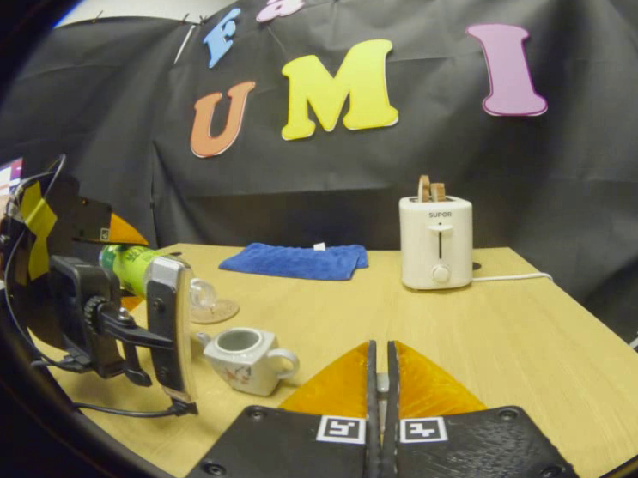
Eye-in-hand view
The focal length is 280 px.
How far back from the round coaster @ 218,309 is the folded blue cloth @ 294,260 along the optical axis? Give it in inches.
9.0
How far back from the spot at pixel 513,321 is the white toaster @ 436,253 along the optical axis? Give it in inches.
5.4
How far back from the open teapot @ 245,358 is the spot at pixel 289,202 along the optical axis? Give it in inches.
24.5
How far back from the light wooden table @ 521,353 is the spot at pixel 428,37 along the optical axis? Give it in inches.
12.5
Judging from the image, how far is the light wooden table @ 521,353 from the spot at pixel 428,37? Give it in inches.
32.8
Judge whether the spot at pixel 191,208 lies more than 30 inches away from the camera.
Yes
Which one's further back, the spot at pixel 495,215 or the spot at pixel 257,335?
spot at pixel 495,215
